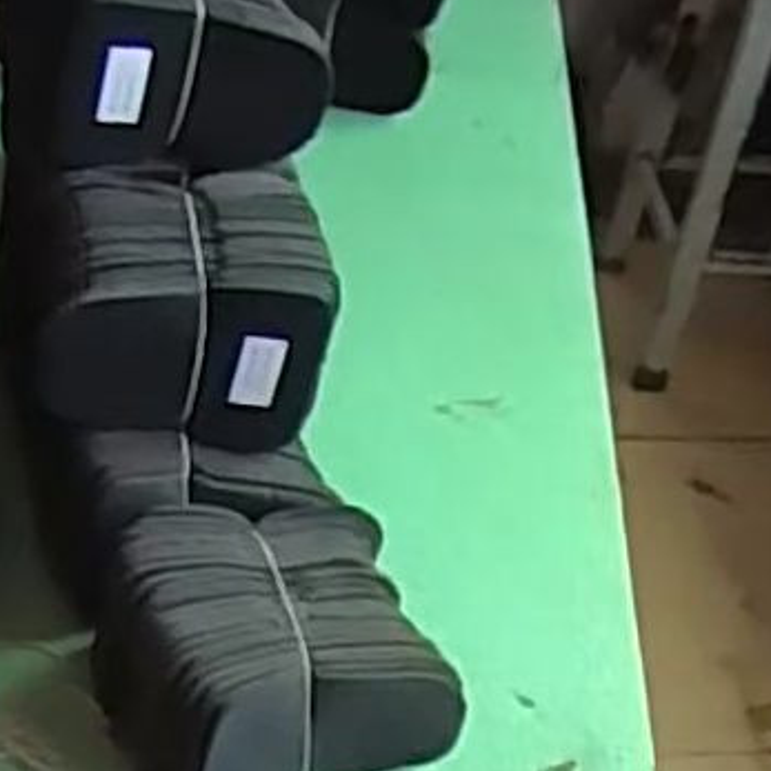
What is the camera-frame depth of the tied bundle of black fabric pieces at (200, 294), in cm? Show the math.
Edges: (22, 305), (339, 305)
True size parallel to the image plane ≈ 16.0 cm
Size in the image = 339 - 22 = 317 px
Focal length ≈ 1440 px
Depth = focal length × true size / size in the image = 1440 × 16.0 / 317 = 72.7 cm
